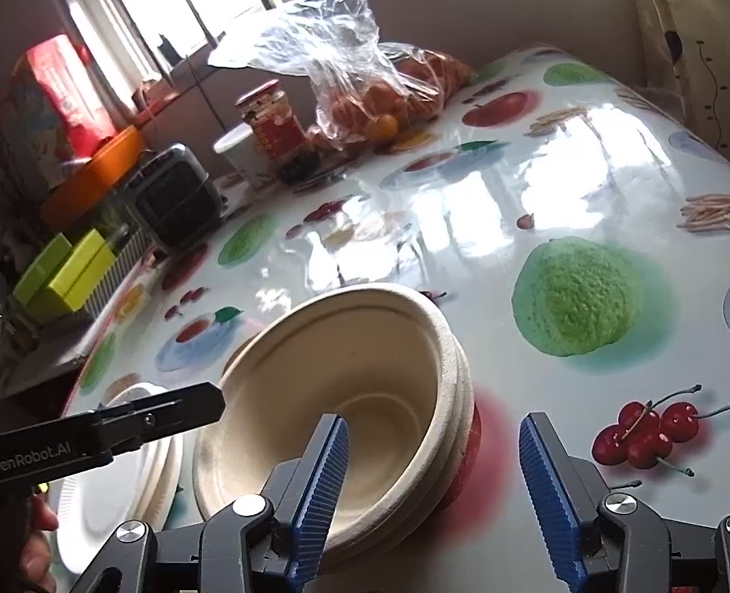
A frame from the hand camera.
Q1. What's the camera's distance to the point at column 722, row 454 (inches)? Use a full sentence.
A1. From the viewpoint of this photo, the point at column 722, row 454 is 4.4 inches away.

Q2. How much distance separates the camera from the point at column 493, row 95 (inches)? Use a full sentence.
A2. From where the picture was taken, the point at column 493, row 95 is about 18.6 inches away.

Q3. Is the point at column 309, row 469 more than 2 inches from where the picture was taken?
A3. Yes.

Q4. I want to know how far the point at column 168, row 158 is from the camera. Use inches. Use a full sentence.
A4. The point at column 168, row 158 is at a depth of 20.2 inches.

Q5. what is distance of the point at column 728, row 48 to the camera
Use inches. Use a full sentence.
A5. From where the picture was taken, the point at column 728, row 48 is about 10.8 inches away.

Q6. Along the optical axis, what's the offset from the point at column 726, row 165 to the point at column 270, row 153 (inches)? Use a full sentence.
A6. The front-to-back separation from the point at column 726, row 165 back to the point at column 270, row 153 is 12.4 inches.

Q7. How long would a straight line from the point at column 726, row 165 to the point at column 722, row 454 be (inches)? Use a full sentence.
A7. The vector from the point at column 726, row 165 to the point at column 722, row 454 has a length of 8.8 inches.

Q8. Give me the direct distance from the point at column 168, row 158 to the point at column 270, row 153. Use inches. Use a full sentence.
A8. A straight line from the point at column 168, row 158 to the point at column 270, row 153 would be 5.8 inches long.

